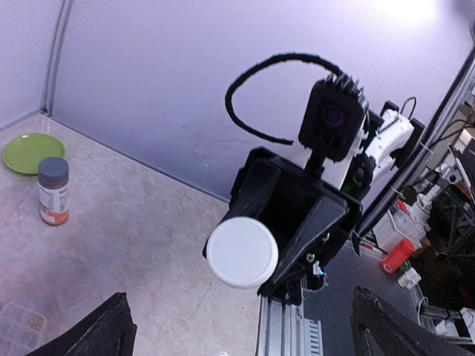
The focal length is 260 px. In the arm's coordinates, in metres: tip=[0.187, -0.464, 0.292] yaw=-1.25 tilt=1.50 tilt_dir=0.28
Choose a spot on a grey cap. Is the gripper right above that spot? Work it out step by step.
Grey cap: at (53, 170)
Where the gripper would land: below the image
Error right in the image ~ -0.227 m
Error up in the image ~ 0.233 m
Image right, in the arm's axes = (cos(yaw), sin(yaw)) = (cos(-1.25), sin(-1.25)) = (0.315, -0.949)
Image up, in the arm's axes = (-sin(yaw), cos(yaw)) = (0.949, 0.315)
Move = error right * image right + error up * image up = -0.227 * (0.315, -0.949) + 0.233 * (0.949, 0.315) = (0.150, 0.289) m
Goal = tip + move = (0.187, -0.464) + (0.150, 0.289) = (0.337, -0.175) m
Length of the move = sqrt(0.150**2 + 0.289**2) = 0.326 m
Lined up (within 0.02 m)? 0.326 >= 0.02, so no
